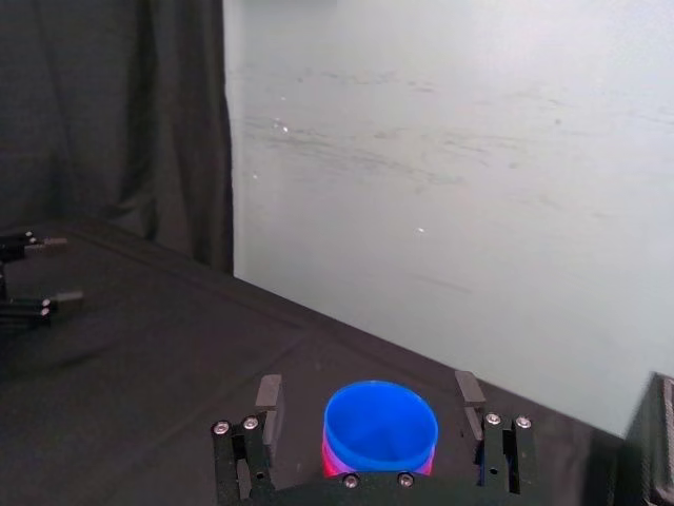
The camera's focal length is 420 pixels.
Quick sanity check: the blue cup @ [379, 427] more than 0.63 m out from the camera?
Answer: No
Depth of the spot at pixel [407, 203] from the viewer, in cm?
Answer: 73.9 cm
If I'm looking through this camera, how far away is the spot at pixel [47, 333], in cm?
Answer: 45.1 cm
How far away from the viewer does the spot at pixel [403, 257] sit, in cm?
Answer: 77.4 cm
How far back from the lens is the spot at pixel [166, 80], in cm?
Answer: 80.6 cm
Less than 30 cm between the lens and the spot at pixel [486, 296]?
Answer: No
